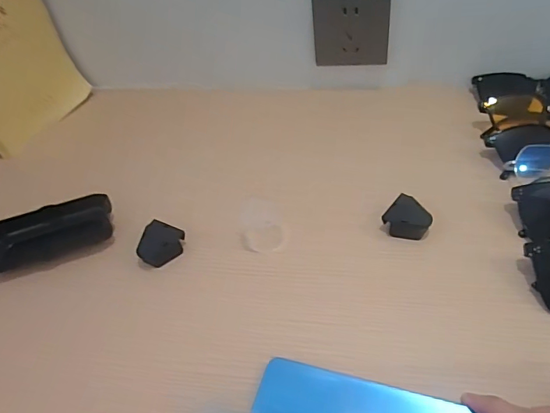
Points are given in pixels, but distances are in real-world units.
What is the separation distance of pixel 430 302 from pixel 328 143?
21.1cm

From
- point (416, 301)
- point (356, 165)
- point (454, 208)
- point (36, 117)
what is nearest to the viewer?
point (416, 301)

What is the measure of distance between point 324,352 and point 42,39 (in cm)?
47.9

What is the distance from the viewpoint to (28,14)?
49.5cm

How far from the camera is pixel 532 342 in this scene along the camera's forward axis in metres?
0.296

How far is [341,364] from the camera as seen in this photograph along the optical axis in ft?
1.035

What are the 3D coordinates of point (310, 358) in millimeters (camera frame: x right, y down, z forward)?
(27, 112, 321)

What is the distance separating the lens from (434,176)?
412 millimetres

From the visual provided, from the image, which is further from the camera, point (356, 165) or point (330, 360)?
point (356, 165)

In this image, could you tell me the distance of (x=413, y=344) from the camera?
0.318 meters

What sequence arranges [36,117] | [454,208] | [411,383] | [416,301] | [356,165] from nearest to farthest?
[411,383], [416,301], [454,208], [356,165], [36,117]

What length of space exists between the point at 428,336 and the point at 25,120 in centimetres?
49.6

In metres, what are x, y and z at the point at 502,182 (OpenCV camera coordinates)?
(0.218, -0.023, 0.397)

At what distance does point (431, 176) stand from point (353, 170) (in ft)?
0.250

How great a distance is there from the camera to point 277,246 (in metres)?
0.390

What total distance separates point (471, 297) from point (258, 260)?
17.8 centimetres

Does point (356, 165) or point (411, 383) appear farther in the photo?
point (356, 165)

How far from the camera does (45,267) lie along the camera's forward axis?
398mm

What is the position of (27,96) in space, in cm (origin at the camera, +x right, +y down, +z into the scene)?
(-29.0, -12.9, 51.9)

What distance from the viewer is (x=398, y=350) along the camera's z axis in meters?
0.317

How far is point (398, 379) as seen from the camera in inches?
12.03

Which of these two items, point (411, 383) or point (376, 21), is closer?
point (411, 383)

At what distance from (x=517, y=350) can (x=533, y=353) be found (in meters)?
0.010
